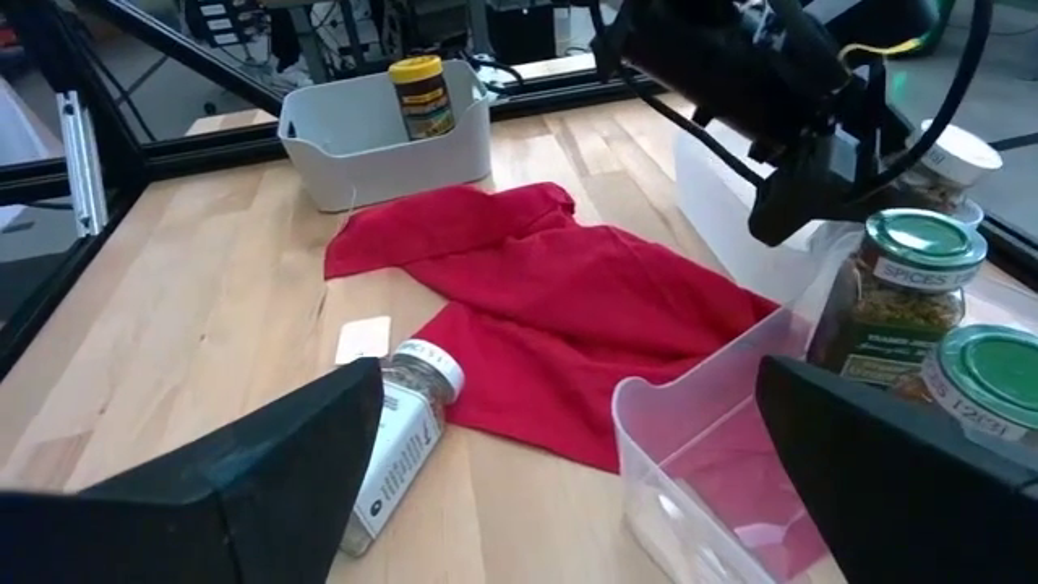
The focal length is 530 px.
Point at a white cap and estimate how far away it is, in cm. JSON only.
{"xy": [416, 347], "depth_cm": 29.8}
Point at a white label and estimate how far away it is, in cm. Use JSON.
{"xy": [409, 430], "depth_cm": 26.6}
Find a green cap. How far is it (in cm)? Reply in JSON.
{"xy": [985, 351], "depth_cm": 17.6}
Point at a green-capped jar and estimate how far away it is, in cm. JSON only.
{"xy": [896, 305], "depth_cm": 22.7}
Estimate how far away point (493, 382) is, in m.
0.327
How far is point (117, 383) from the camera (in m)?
0.363
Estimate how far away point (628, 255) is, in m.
0.343
